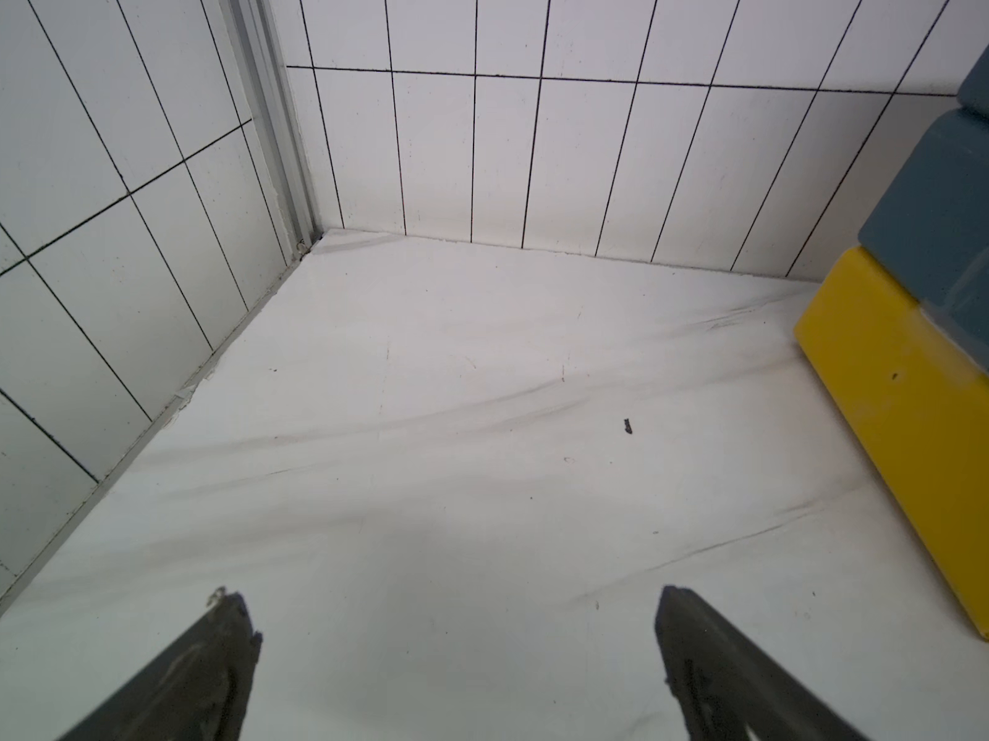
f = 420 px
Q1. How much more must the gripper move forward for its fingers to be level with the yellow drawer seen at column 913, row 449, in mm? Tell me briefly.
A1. 116 millimeters along the approach axis.

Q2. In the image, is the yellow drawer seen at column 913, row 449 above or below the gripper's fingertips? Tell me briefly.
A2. The yellow drawer seen at column 913, row 449 appears above the gripper's fingertips in the image.

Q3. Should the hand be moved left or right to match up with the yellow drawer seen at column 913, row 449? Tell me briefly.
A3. My answer: right.

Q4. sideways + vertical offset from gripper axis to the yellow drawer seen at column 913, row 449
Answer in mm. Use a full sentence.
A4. Move the gripper 249 millimeters to the right and 46 millimeters down.

